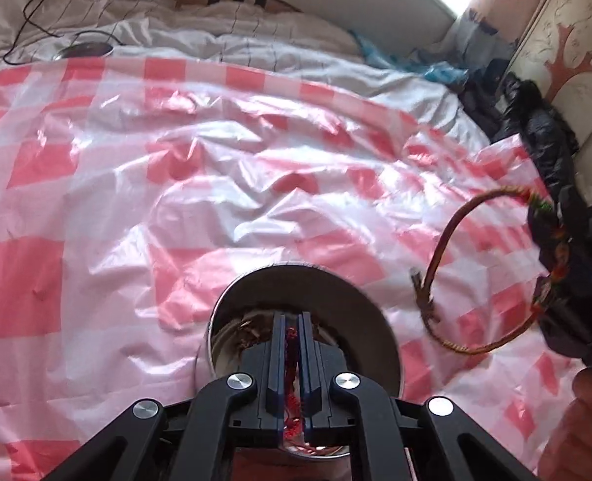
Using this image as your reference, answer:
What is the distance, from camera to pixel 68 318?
0.391 feet

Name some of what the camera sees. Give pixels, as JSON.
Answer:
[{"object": "red cord", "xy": [290, 358]}]

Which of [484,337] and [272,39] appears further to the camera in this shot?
[272,39]

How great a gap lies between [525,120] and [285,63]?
80.5cm

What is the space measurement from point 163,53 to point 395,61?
0.985m

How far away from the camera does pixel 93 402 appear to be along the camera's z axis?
104 millimetres

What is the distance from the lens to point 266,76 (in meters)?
0.394

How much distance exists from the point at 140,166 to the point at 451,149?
66.3 cm

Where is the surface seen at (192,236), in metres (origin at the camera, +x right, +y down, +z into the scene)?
(-0.070, -0.003, 0.198)

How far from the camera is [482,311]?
10.52 inches

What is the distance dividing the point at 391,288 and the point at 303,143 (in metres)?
0.211

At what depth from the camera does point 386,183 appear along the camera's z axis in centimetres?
37.5

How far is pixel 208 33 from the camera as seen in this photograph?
498 millimetres

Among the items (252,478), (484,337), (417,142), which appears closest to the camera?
(252,478)

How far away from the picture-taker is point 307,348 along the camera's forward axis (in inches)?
3.76

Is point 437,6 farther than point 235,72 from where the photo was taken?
Yes

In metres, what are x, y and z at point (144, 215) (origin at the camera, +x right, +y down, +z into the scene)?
(-0.100, -0.017, 0.182)

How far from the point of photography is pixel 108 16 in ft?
1.309
